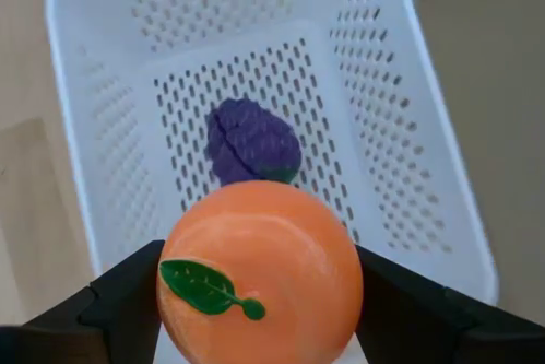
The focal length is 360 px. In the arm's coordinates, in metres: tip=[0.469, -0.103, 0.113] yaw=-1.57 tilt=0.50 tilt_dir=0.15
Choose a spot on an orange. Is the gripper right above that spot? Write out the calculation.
Orange: at (260, 231)
Going straight down, the gripper lands at: (260, 261)
Offset right in the image: about 0.000 m
Offset up in the image: about 0.007 m
Image right, in the arm's axes = (cos(yaw), sin(yaw)) = (cos(-1.57), sin(-1.57)) = (0.001, -1.000)
Image up, in the arm's axes = (-sin(yaw), cos(yaw)) = (1.000, 0.001)
Move = offset right * image right + offset up * image up = 0.000 * (0.001, -1.000) + 0.007 * (1.000, 0.001) = (0.007, 0.000) m
New position = tip + move = (0.469, -0.103) + (0.007, 0.000) = (0.476, -0.103) m
Distance to move = sqrt(0.007^2 + 0.000^2) = 0.007 m
Lined up (within 0.02 m)? 0.007 < 0.02, so yes
